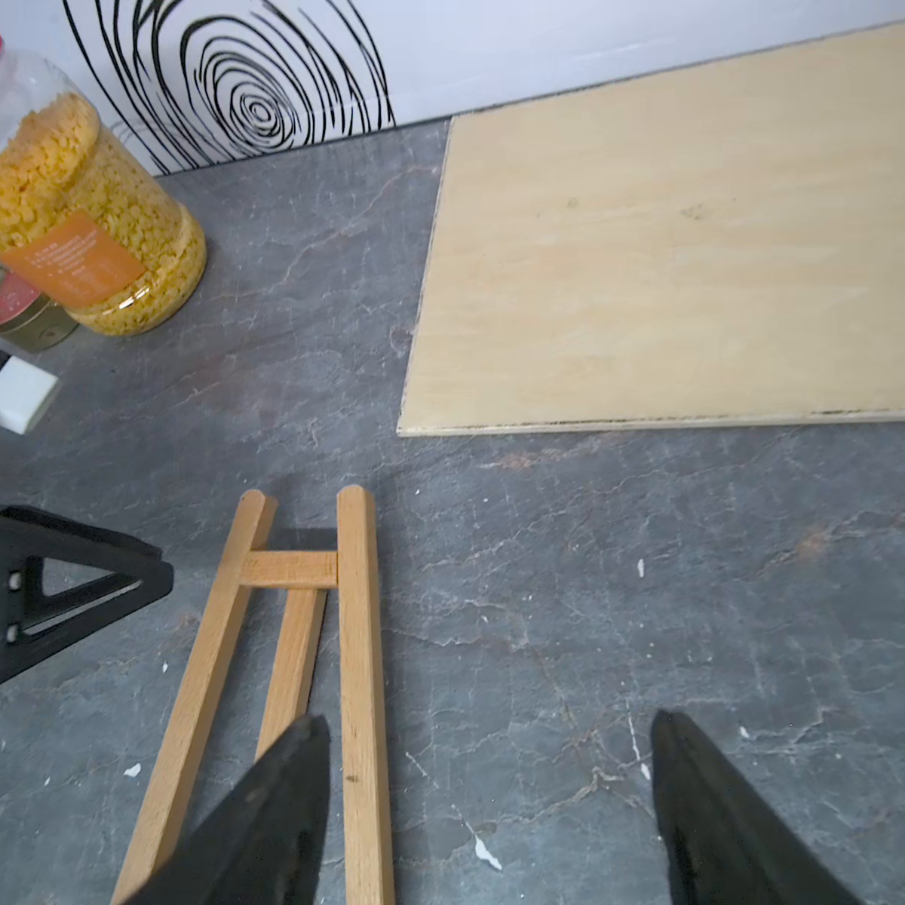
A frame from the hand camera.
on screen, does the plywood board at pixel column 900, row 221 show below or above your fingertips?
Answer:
above
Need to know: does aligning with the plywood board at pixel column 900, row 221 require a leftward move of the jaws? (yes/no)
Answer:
no
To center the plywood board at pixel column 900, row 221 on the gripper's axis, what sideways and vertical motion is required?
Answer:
0.245 metres to the right and 0.067 metres up
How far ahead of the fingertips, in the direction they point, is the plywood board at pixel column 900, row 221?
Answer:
0.271 metres
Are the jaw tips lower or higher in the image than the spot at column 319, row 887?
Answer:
higher
